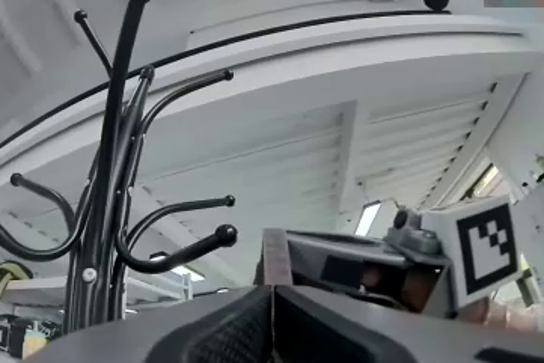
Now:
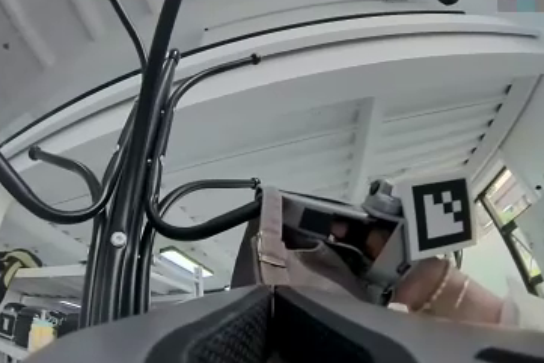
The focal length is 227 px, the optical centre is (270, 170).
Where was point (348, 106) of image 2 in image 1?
[332, 109]
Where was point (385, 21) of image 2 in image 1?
[369, 23]
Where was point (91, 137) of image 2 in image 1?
[80, 146]
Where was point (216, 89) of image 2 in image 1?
[196, 100]
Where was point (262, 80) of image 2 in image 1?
[244, 87]
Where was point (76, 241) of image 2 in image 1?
hidden
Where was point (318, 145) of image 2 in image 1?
[305, 147]
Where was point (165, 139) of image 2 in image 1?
[134, 167]
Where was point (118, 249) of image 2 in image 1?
[89, 283]
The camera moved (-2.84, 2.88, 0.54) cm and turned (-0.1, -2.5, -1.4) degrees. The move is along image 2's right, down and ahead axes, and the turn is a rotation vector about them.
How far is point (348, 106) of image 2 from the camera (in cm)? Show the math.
Match in image 1: (332, 109)
Lens distortion: small
With the camera's turn undone = (332, 109) rotated by (0.1, 2.5, 1.4) degrees = (344, 109)
Disparity in x = 344 − 348 = -4 px, too small to triangulate
Estimated depth ≈ 172.0 cm
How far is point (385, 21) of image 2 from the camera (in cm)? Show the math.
Match in image 1: (369, 23)
Lens distortion: too large to triangulate
Estimated depth ≈ 130.5 cm
